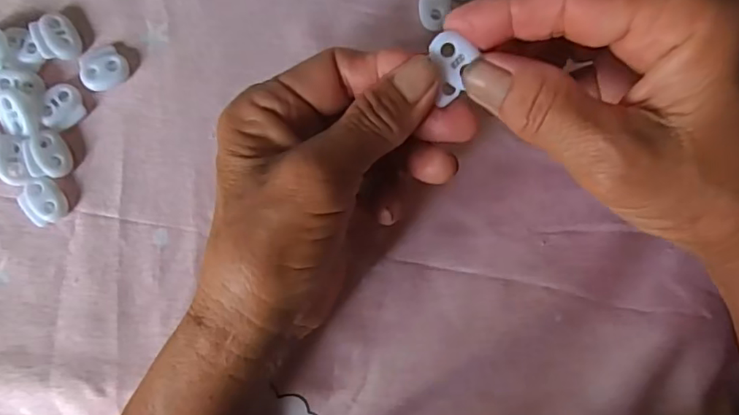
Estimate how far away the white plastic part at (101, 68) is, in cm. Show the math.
Edges: (78, 69), (130, 69)
Actual size ≈ 2.5 cm
Size in pixels = 130 − 78 = 52 px
Focal length ≈ 550 px
Depth = focal length × actual size / size in pixels = 550 × 2.5 / 52 = 26.4 cm
